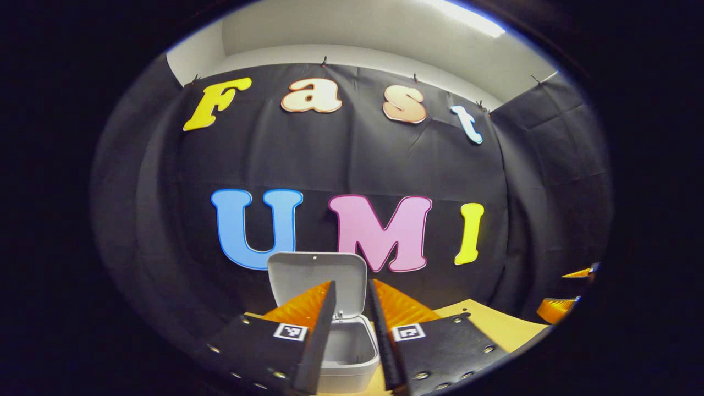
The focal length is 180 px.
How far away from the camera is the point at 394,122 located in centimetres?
62.8

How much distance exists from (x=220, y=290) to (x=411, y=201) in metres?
0.874

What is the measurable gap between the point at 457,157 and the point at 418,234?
1.383 feet

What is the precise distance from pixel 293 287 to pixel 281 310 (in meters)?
0.249

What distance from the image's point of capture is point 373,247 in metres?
0.561

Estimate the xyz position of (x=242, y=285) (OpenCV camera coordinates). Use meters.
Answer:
(-0.418, 0.360, 0.507)

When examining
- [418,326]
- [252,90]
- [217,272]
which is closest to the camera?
[418,326]

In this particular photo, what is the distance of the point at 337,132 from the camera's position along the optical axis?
0.596 metres

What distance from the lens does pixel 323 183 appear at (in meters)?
0.570

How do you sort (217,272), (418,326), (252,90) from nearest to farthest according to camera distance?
(418,326) < (217,272) < (252,90)

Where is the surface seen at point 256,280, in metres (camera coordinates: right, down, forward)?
(-0.351, 0.323, 0.513)

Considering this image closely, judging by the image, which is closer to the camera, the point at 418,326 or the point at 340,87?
the point at 418,326

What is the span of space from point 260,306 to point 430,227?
2.465 feet

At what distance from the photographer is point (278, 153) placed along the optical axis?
1.814ft

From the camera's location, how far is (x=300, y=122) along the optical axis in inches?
22.84

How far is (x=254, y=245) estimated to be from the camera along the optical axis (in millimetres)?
510

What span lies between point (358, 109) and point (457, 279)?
36.28 inches

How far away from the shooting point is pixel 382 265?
0.562 metres

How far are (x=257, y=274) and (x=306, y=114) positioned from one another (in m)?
0.704

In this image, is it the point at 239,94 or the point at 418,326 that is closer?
the point at 418,326

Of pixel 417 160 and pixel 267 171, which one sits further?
pixel 417 160

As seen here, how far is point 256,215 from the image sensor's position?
520 mm

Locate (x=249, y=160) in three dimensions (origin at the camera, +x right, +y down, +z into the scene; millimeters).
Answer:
(-361, -167, 527)
